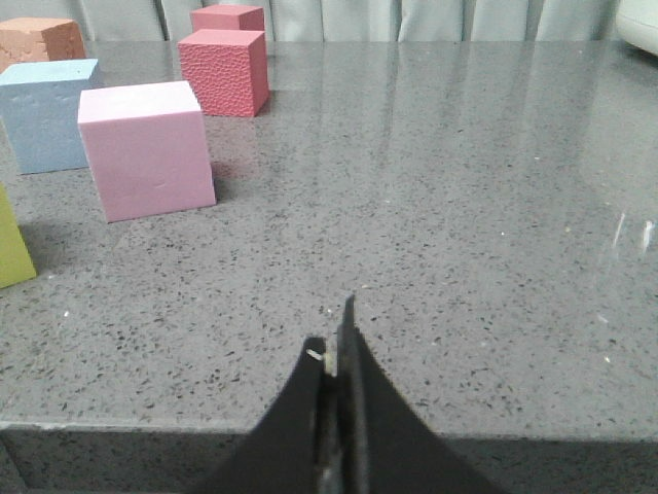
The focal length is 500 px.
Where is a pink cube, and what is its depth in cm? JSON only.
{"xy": [142, 133], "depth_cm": 27.1}
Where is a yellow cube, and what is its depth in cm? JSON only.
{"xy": [16, 268], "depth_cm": 24.0}
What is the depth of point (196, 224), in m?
0.289
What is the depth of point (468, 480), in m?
0.063
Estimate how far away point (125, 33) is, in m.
0.712
